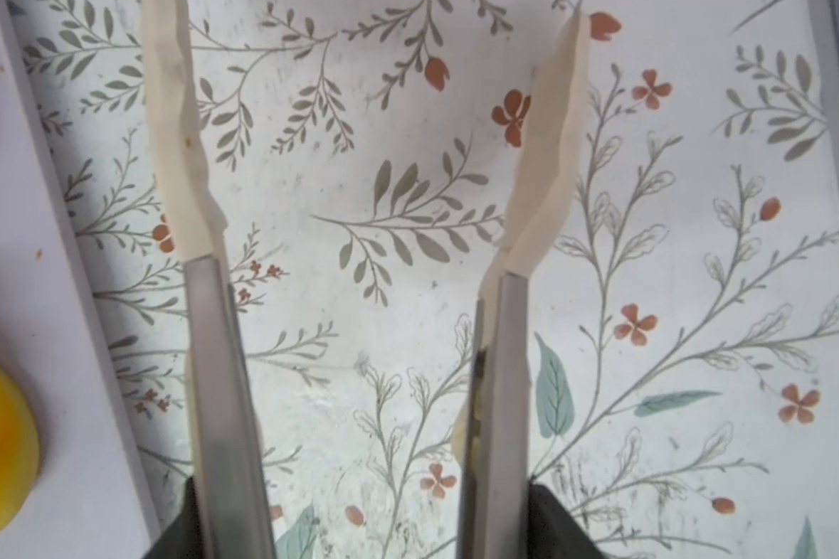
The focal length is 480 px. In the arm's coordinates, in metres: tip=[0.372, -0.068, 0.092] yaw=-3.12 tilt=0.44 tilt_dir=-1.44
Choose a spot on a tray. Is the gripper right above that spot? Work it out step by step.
Tray: pixel (31, 281)
Where the gripper would land: (382, 382)
Offset right in the picture ≈ -0.127 m
Offset up in the picture ≈ 0.035 m
Picture right, in the arm's axes = (cos(yaw), sin(yaw)) = (cos(-3.12), sin(-3.12)) = (-1.000, -0.022)
Picture up, in the arm's axes = (-sin(yaw), cos(yaw)) = (0.022, -1.000)
Move = offset right · picture right + offset up · picture up = -0.127 · (-1.000, -0.022) + 0.035 · (0.022, -1.000) = (0.128, -0.032) m
Target = tip + move = (0.372, -0.068) + (0.128, -0.032) = (0.500, -0.100) m
Distance to move = √(0.128² + (-0.032)²) = 0.132 m
Lined up (within 0.02 m)? 0.132 ≥ 0.02, so no
